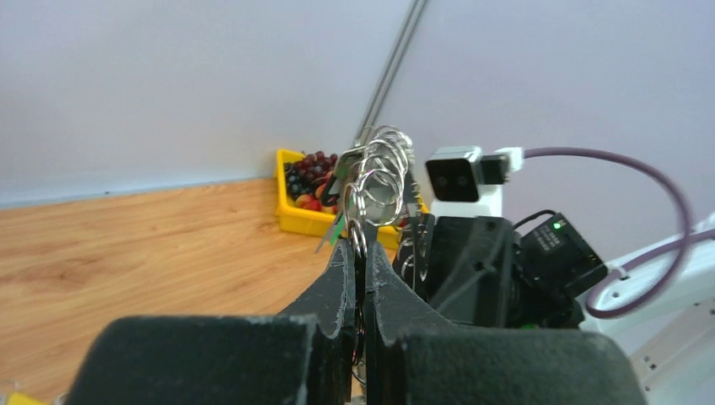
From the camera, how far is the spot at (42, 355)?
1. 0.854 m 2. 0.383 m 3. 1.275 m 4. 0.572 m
2. 0.383 m
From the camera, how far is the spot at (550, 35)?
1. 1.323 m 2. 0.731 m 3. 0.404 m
2. 0.731 m
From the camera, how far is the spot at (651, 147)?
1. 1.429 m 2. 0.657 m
2. 0.657 m
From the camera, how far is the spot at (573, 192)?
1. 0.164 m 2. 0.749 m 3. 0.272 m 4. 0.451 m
2. 0.749 m
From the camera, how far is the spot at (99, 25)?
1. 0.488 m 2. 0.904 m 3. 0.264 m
1. 0.488 m
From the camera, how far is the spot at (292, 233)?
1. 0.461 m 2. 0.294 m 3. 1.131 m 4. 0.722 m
4. 0.722 m
